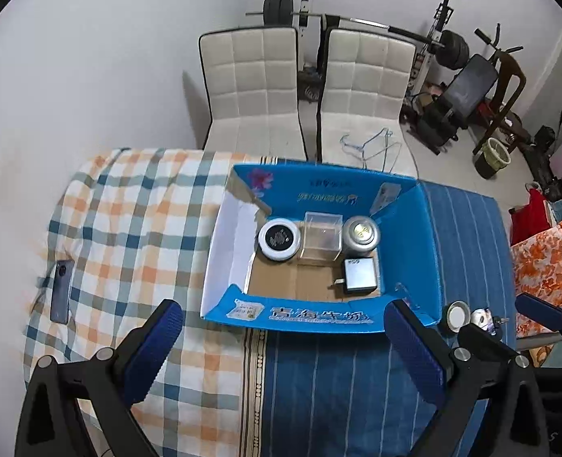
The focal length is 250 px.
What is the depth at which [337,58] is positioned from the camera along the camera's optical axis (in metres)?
0.82

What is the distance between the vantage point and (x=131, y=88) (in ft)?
2.05

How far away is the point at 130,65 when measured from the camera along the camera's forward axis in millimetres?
572

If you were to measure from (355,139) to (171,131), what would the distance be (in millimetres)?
802

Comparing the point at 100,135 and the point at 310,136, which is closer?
the point at 100,135

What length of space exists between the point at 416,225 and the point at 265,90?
86.9 centimetres

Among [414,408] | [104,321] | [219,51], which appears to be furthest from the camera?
[219,51]

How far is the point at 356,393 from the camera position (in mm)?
340

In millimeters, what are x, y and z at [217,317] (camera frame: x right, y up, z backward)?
(-83, -116, -304)

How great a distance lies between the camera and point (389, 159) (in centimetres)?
92.0

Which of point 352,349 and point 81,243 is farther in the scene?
point 81,243

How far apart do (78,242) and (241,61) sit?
0.86 meters

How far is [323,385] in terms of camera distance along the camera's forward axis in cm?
34.9

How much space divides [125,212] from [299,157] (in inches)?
25.56

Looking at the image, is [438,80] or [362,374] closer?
[362,374]

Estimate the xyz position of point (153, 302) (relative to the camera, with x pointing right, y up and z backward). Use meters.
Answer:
(-0.237, -0.136, -0.405)

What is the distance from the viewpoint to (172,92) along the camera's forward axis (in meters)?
0.88

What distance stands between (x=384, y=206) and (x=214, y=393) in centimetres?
44.9

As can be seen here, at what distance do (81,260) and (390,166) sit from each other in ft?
3.47

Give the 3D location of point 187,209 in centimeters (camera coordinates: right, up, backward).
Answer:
(-19.2, 3.9, -48.6)

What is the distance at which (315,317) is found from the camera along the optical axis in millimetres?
343

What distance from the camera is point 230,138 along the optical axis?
0.99 meters

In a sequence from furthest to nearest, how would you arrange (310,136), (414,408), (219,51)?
(310,136) > (219,51) > (414,408)
